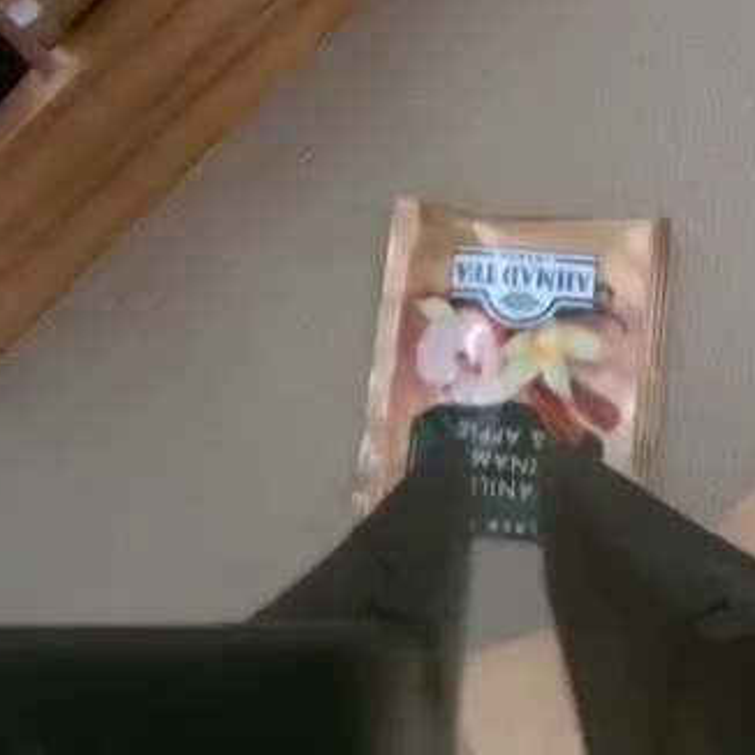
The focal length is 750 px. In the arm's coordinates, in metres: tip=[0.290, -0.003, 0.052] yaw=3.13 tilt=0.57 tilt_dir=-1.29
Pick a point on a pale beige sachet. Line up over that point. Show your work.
Pale beige sachet: pixel (510, 362)
Where the gripper would land: (535, 474)
Offset right in the picture ≈ -0.005 m
Offset up in the picture ≈ 0.025 m
Picture right, in the arm's axes = (cos(yaw), sin(yaw)) = (cos(3.13), sin(3.13)) = (-1.000, 0.012)
Picture up, in the arm's axes = (-sin(yaw), cos(yaw)) = (-0.012, -1.000)
Move = offset right × picture right + offset up × picture up = -0.005 × (-1.000, 0.012) + 0.025 × (-0.012, -1.000) = (0.005, -0.025) m
Goal = tip + move = (0.290, -0.003) + (0.005, -0.025) = (0.295, -0.028) m
Distance to move = √(0.005² + (-0.025)²) = 0.025 m
Lined up before the move (within 0.02 m)? 0.025 ≥ 0.02, so no
